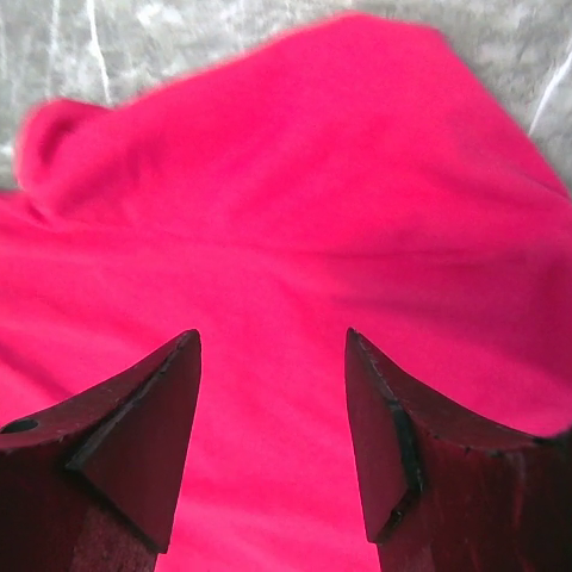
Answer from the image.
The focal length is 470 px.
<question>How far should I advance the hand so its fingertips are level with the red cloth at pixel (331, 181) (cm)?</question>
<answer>7.3</answer>
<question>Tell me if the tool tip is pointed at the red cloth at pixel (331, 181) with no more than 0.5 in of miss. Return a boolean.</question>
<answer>false</answer>
